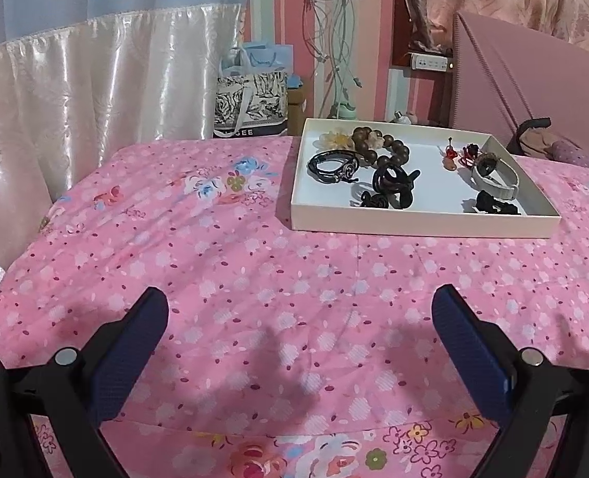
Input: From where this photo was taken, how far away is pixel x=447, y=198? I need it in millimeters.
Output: Somewhere near 378 mm.
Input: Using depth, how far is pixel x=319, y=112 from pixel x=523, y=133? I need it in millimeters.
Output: It comes to 838 mm.
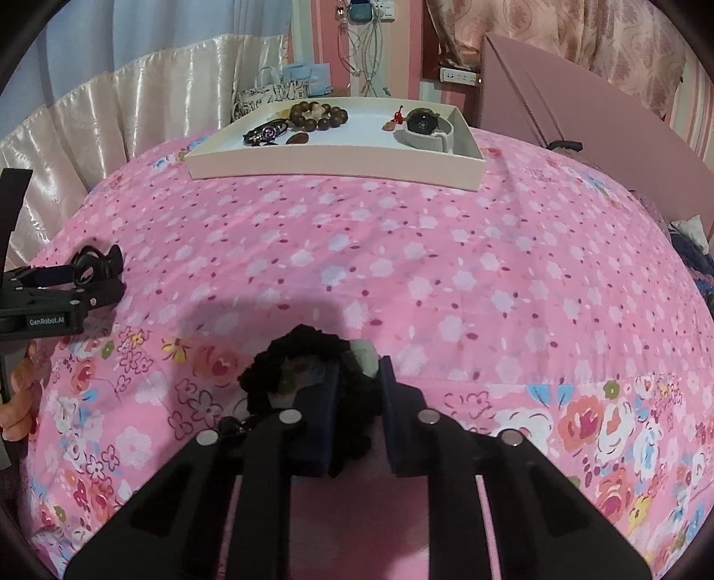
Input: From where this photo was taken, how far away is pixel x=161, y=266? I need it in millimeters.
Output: Somewhere near 178 mm.
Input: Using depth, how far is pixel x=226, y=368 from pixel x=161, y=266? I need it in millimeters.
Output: It comes to 120 mm.
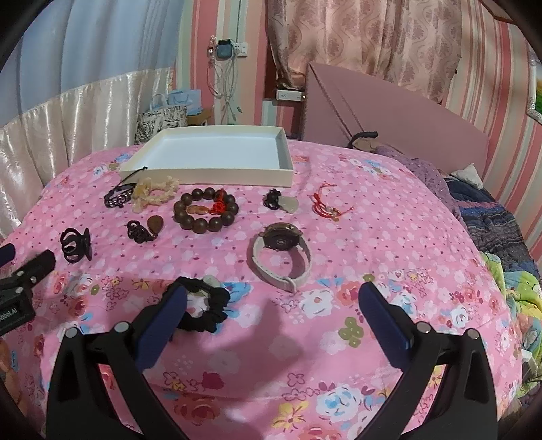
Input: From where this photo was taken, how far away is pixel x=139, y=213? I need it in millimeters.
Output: Somewhere near 278 mm.
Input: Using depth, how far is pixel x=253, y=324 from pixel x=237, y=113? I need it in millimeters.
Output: It comes to 1221 mm.
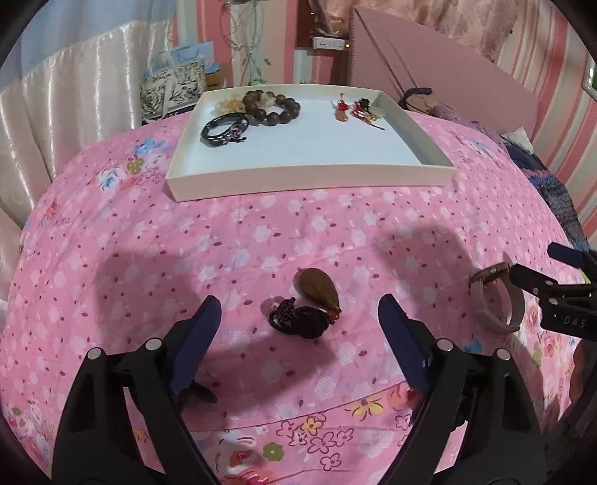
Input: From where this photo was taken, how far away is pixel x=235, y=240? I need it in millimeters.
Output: Somewhere near 193 mm.
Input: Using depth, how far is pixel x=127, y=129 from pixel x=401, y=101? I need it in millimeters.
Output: It comes to 1152 mm.
